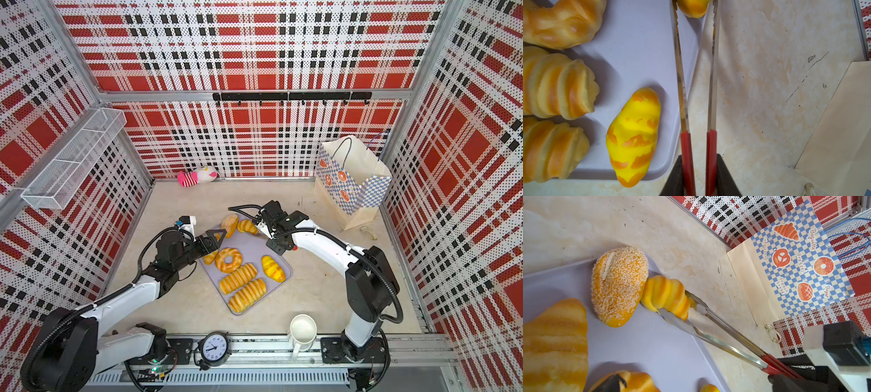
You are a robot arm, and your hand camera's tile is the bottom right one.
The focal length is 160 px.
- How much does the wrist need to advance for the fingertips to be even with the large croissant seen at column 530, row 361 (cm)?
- 2.5 cm
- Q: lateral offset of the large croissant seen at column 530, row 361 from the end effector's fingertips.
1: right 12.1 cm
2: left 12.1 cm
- 2
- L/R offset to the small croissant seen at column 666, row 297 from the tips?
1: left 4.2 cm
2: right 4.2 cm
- 1
